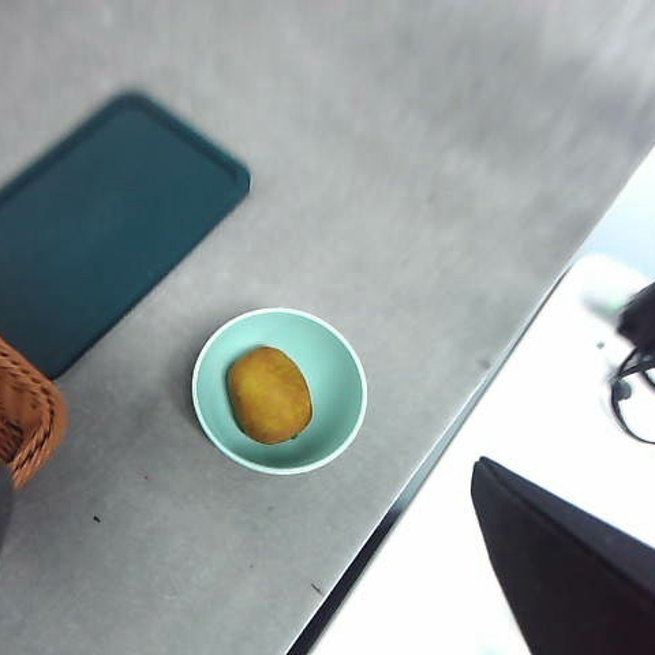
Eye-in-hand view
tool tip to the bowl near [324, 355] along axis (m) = 0.321
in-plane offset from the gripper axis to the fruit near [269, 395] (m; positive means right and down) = (+0.016, +0.126)
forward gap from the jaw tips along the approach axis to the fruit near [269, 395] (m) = 0.289
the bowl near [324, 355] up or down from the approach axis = down
